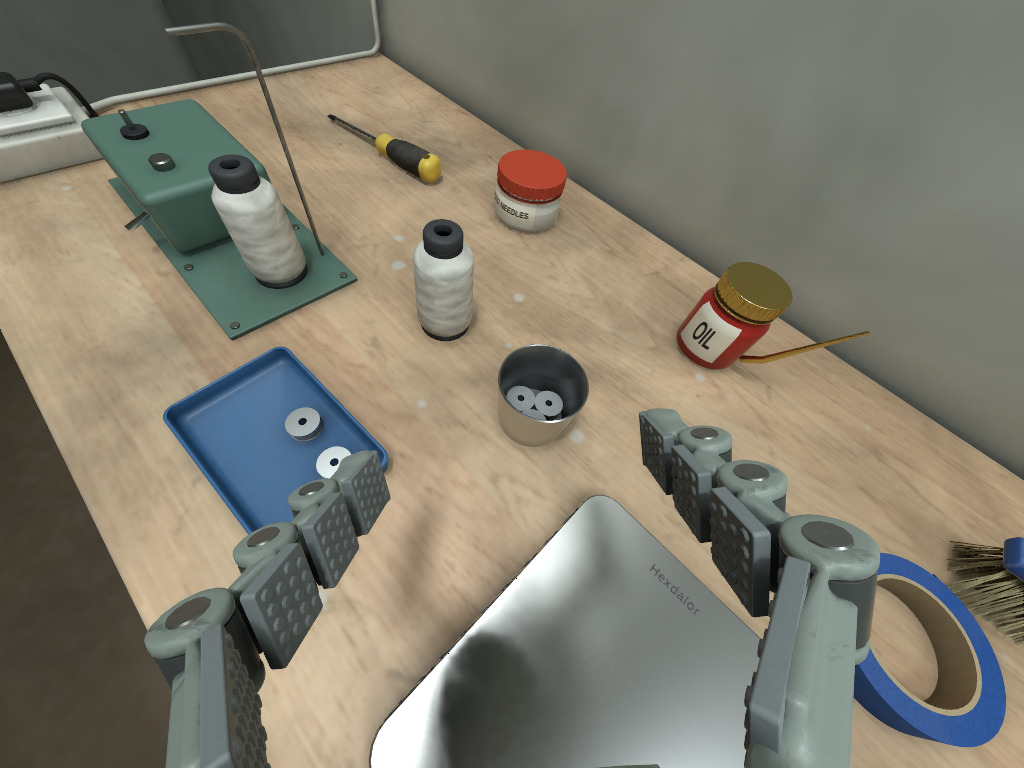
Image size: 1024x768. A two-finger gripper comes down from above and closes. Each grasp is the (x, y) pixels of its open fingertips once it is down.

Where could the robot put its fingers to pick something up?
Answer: [[484, 397], [578, 432]]

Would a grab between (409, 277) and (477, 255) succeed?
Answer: Yes

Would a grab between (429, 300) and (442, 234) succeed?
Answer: Yes

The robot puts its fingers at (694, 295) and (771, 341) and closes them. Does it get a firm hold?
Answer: Yes

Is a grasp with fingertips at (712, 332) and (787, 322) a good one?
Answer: Yes

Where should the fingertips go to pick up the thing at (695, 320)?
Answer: [[712, 277], [761, 344]]

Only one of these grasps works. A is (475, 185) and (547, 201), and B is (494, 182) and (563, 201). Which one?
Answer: B

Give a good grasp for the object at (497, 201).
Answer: [[492, 185], [563, 199]]

